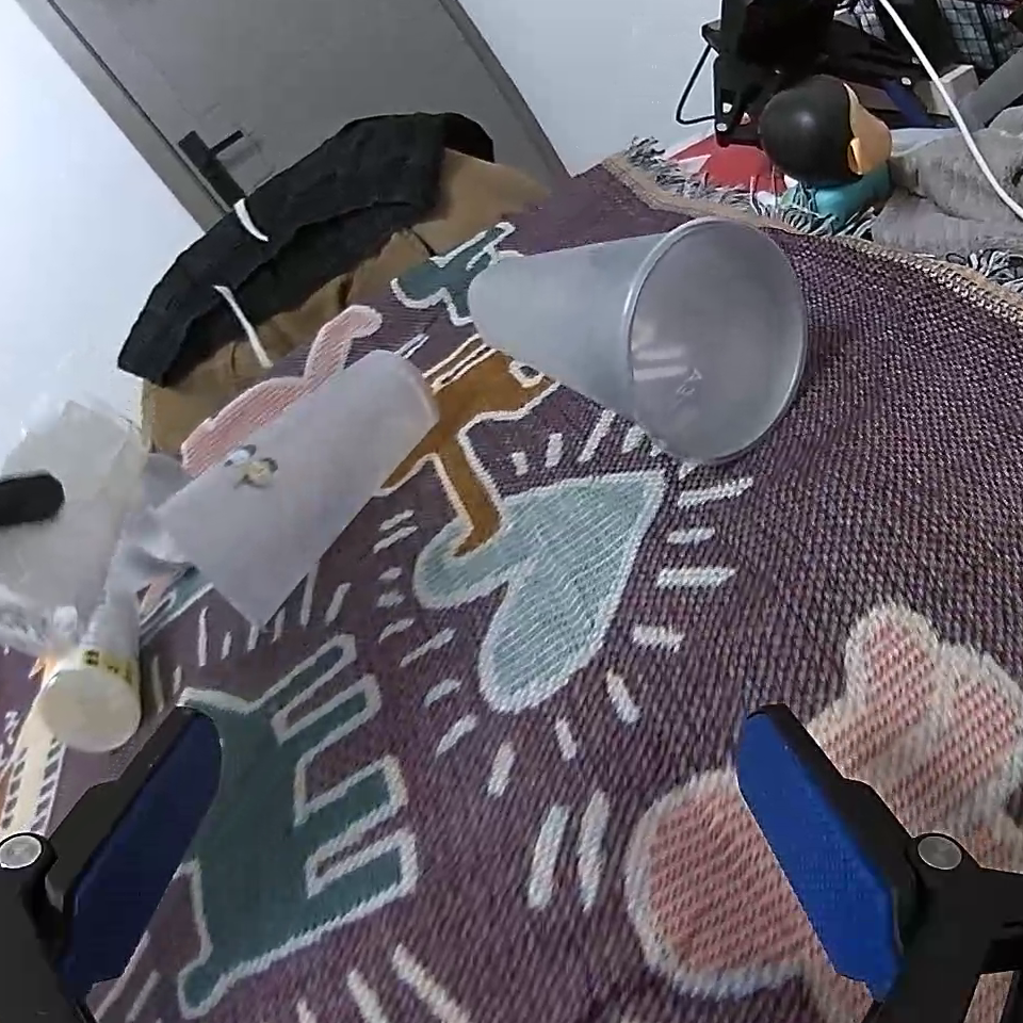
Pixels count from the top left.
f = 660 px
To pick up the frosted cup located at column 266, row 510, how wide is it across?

I'd say 6.3 centimetres.

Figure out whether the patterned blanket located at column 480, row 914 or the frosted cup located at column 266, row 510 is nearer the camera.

The nearer one is the patterned blanket.

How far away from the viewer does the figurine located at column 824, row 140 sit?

About 23.9 centimetres from the camera.

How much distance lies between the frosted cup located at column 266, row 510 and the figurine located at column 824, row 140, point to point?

Best guess: 31.9 centimetres.

